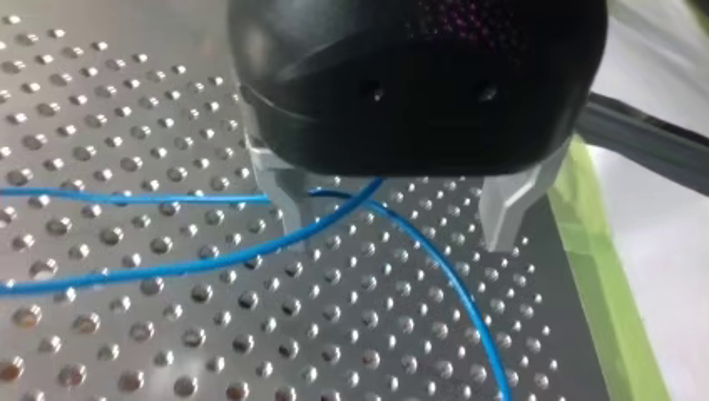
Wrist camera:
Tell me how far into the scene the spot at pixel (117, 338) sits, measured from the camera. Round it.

20 centimeters

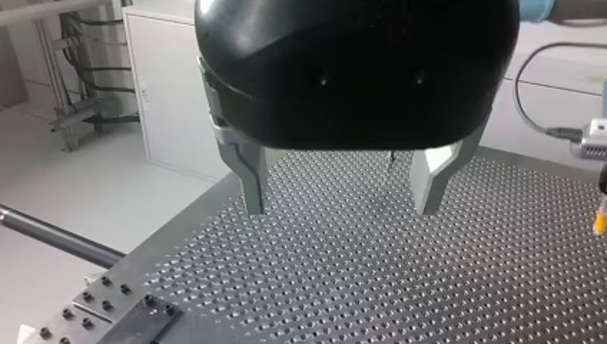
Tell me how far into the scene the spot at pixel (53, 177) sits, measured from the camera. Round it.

211 centimeters

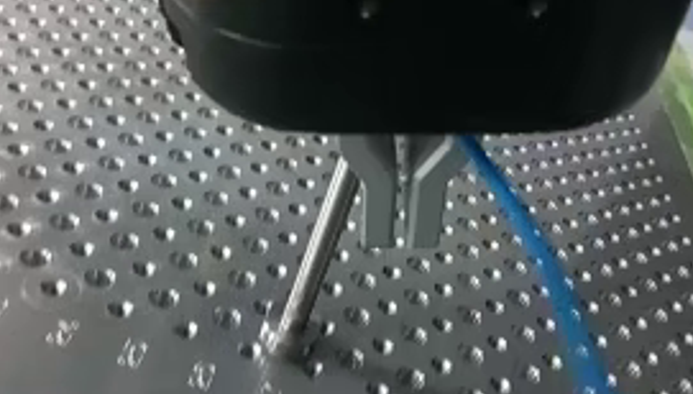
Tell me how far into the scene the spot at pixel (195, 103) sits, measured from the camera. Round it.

34 centimeters

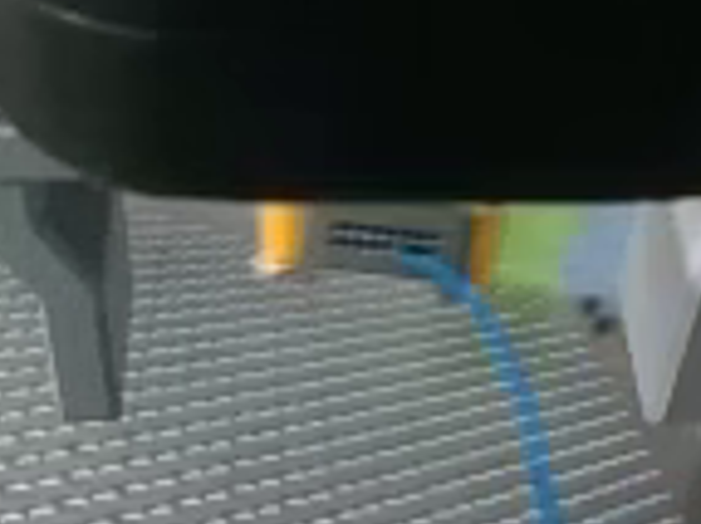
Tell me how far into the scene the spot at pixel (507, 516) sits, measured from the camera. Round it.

60 centimeters

